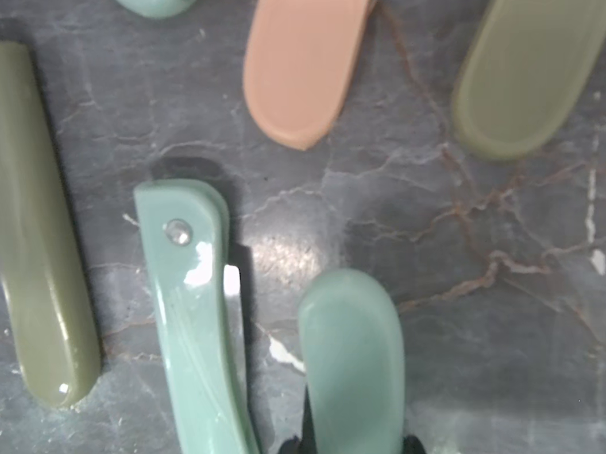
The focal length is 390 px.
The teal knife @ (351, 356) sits 0.084 metres from the camera.
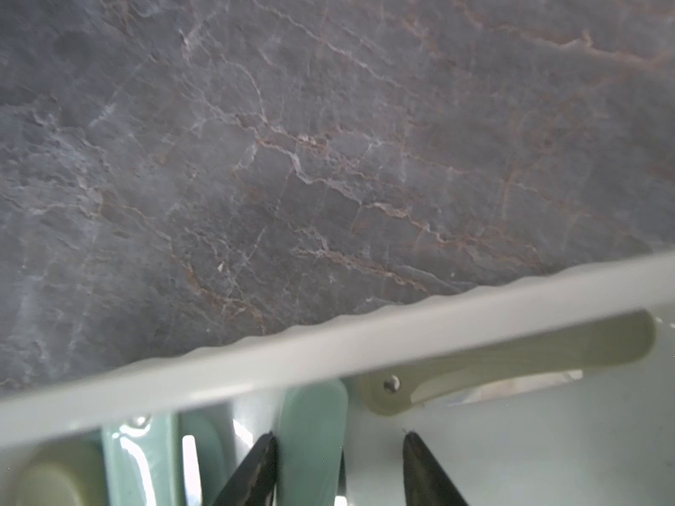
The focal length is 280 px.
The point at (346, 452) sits 0.101 metres from the camera.
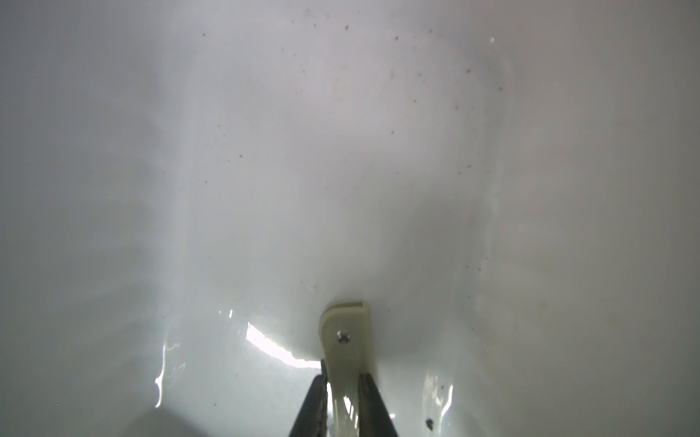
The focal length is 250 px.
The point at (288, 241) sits 0.105 metres from the camera.
